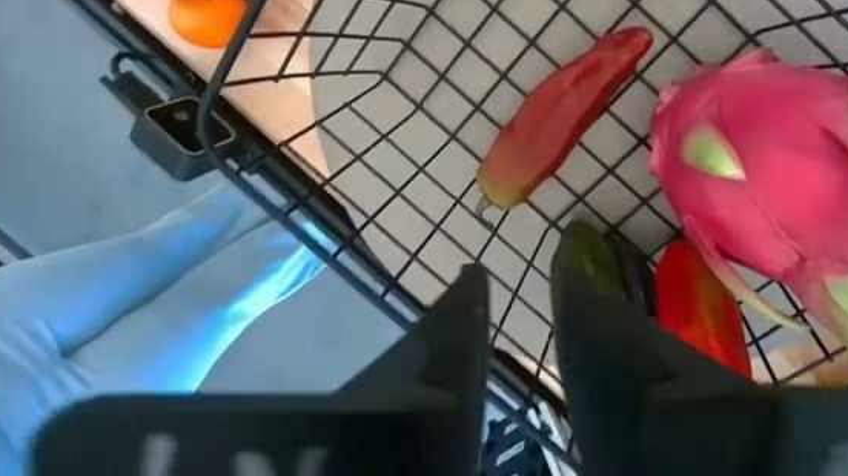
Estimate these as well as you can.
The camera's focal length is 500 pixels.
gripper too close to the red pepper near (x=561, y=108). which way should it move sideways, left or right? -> Left
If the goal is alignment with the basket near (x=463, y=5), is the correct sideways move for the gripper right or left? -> Left
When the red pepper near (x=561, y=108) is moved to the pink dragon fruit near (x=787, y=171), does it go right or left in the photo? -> Right
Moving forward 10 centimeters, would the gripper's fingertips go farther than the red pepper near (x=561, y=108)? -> No
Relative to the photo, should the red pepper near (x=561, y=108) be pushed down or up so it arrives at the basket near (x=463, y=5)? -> Up
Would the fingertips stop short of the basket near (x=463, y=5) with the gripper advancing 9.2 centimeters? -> Yes
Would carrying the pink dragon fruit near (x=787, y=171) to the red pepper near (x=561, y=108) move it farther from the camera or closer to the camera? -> Farther
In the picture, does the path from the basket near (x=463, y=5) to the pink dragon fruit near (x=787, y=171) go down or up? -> Down
